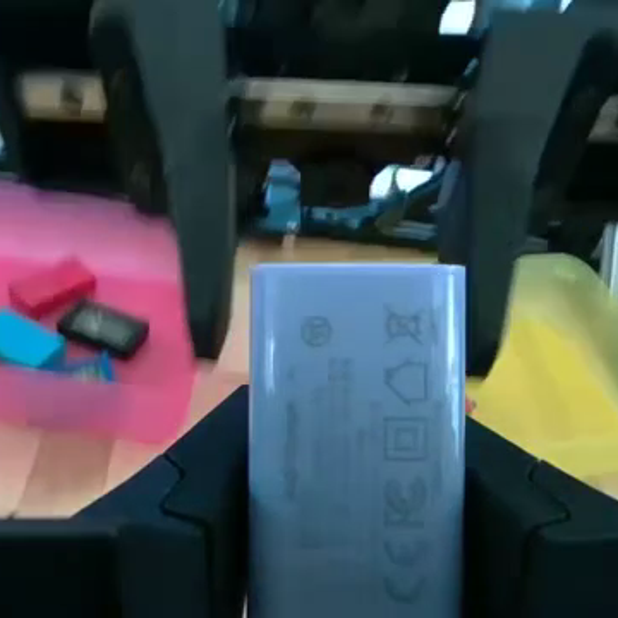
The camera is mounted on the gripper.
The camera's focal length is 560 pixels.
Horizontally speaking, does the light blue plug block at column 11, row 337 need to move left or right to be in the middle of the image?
Right
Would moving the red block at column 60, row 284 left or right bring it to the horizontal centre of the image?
Right
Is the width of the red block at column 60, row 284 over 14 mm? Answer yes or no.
Yes
